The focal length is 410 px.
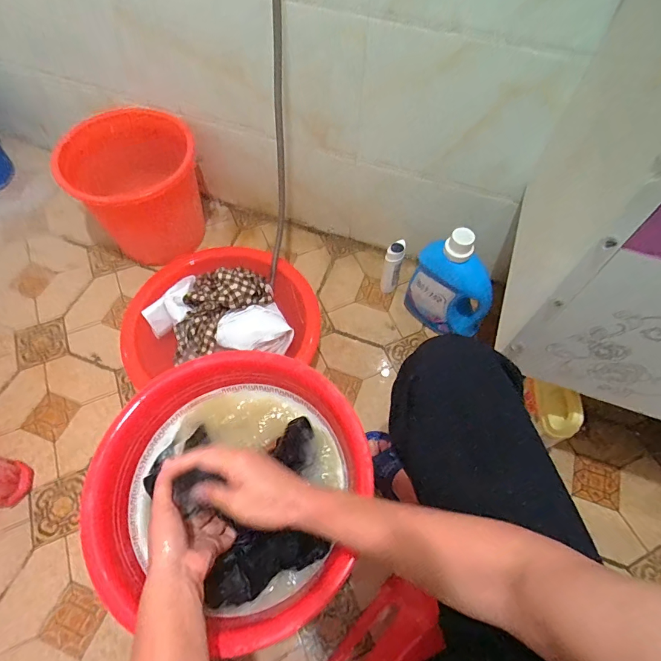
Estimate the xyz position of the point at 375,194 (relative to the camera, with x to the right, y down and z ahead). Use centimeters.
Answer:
(11.3, -34.0, 103.3)

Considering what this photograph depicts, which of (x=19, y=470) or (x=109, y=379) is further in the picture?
(x=109, y=379)

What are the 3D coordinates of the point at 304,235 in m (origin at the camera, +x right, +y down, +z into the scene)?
(-0.074, -0.273, 1.190)

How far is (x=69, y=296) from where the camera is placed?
1.087 metres

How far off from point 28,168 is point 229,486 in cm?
138.7

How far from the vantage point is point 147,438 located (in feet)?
1.838

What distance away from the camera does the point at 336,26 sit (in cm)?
73.6

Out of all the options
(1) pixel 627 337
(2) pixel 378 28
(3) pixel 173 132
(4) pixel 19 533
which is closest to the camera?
(1) pixel 627 337

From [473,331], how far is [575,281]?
1.669ft

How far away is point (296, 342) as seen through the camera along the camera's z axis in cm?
92.2

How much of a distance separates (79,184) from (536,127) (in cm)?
95.0

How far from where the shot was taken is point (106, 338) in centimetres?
103.7

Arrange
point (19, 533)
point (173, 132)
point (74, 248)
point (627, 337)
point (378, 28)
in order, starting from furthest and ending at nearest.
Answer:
1. point (74, 248)
2. point (173, 132)
3. point (19, 533)
4. point (378, 28)
5. point (627, 337)

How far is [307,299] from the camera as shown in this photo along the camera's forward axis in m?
0.942

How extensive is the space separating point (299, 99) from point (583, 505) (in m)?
1.058

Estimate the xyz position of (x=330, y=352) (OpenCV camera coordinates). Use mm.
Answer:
(1, 56, 1044)

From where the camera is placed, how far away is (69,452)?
894mm

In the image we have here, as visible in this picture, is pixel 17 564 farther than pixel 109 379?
No

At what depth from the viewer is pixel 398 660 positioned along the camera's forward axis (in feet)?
1.762

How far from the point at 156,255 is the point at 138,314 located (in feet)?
0.840

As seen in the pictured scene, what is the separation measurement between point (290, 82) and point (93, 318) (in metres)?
0.741

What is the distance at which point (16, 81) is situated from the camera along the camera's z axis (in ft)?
3.740

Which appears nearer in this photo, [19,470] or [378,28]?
[378,28]
